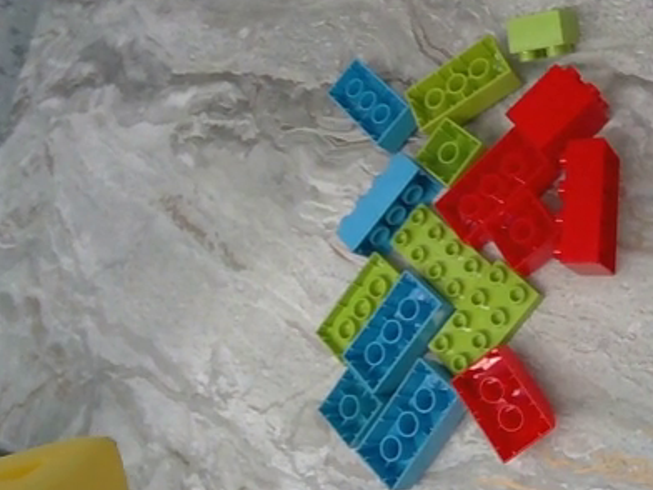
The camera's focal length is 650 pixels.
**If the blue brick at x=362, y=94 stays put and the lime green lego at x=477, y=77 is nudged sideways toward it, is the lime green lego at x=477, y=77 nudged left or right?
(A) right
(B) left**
(B) left

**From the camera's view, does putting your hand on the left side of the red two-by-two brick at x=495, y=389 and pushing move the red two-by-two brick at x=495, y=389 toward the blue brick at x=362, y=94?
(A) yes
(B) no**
(B) no

